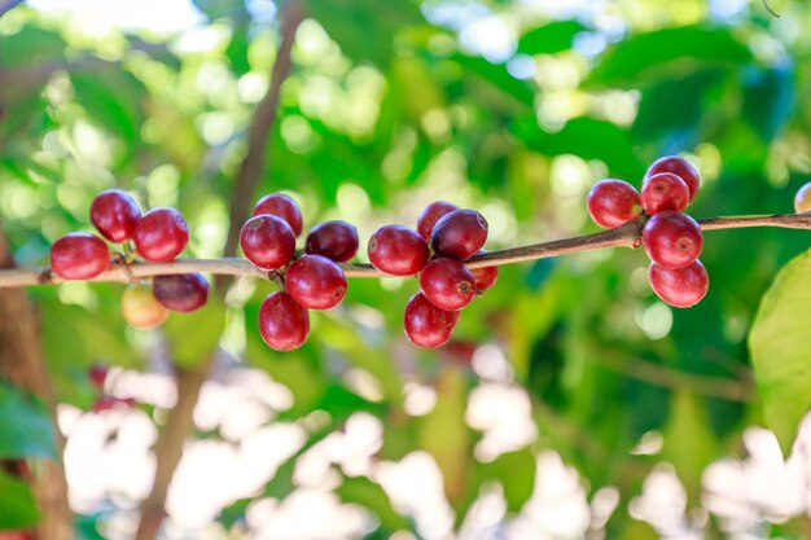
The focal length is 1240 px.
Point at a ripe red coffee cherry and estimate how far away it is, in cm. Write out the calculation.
Location: (398, 250)
Edge pixels: (369, 242), (426, 258)
Size in pixels = √((426 − 369)² + (258 − 242)²) = 59 px
Physical size ≈ 1.4 cm
Depth = focal length × physical size / size in pixels = 1240 × 1.4 / 59 = 29.4 cm
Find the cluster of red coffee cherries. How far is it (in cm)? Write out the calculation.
Location: (135, 241)
Edge pixels: (74, 232), (204, 303)
Size in pixels = √((204 − 74)² + (303 − 232)²) = 148 px
Physical size ≈ 3.7 cm
Depth = focal length × physical size / size in pixels = 1240 × 3.7 / 148 = 31.0 cm
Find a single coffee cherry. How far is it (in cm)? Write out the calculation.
Location: (283, 321)
Edge pixels: (271, 293), (294, 348)
Size in pixels = √((294 − 271)² + (348 − 293)²) = 60 px
Physical size ≈ 1.5 cm
Depth = focal length × physical size / size in pixels = 1240 × 1.5 / 60 = 31.0 cm
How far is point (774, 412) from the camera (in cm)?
31.6
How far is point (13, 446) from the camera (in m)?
0.39
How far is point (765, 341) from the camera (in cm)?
30.9
